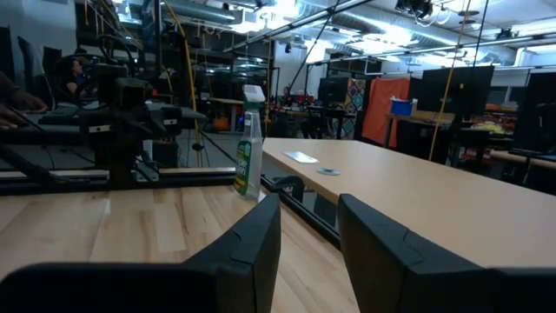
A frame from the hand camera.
what depth is pixel column 262, row 68 at
Answer in a sentence.
Answer:
Along the camera's viewing axis, pixel column 262, row 68 is 5.650 metres out.
Give me the range from the camera to pixel column 248, row 50. Answer in a sentence.
Answer:
The camera is separated from pixel column 248, row 50 by 5.693 metres.
Measure how much further back pixel column 300, row 82 is relative to pixel column 449, row 229. Answer in a sentence.
Answer:
The distance from the camera to pixel column 300, row 82 minus the distance to pixel column 449, row 229 comes out to 5.152 metres.
What's the distance between pixel column 300, row 82 and pixel column 449, row 229? Answer in a sentence.
Answer:
The segment joining pixel column 300, row 82 and pixel column 449, row 229 has a length of 5.419 metres.
